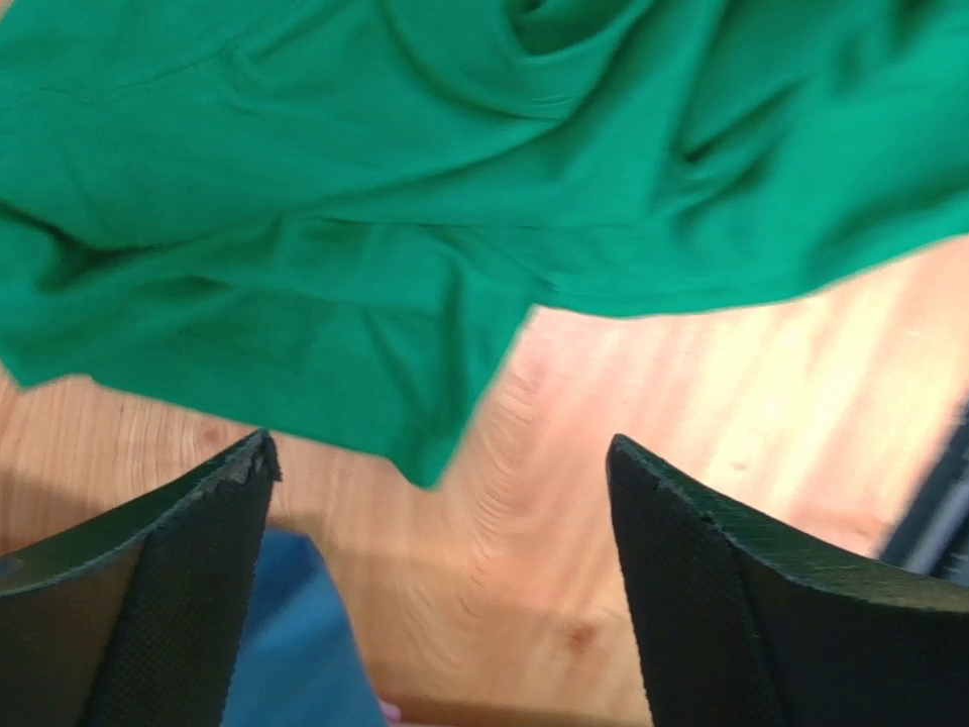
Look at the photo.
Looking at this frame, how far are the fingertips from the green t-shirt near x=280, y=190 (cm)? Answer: 10.1 cm
